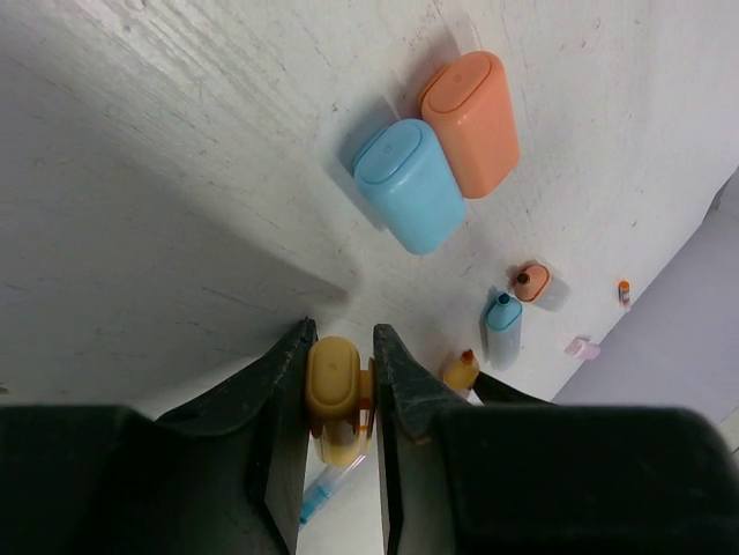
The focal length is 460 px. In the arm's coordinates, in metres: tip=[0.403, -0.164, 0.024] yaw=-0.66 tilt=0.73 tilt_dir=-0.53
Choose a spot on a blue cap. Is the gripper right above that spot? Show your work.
Blue cap: at (506, 309)
Going straight down, the gripper lands at: (326, 316)
Error right in the image ≈ 0.110 m
Error up in the image ≈ -0.069 m
Image right, in the arm's axes = (cos(yaw), sin(yaw)) = (cos(-0.66), sin(-0.66)) = (0.790, -0.613)
Image up, in the arm's axes = (-sin(yaw), cos(yaw)) = (0.613, 0.790)
Move = error right × image right + error up × image up = 0.110 × (0.790, -0.613) + (-0.069) × (0.613, 0.790) = (0.045, -0.122) m
Target = tip + move = (0.403, -0.164) + (0.045, -0.122) = (0.448, -0.286) m
Length of the move = √(0.045² + (-0.122)²) = 0.130 m
Lined up (within 0.02 m)? 0.130 ≥ 0.02, so no
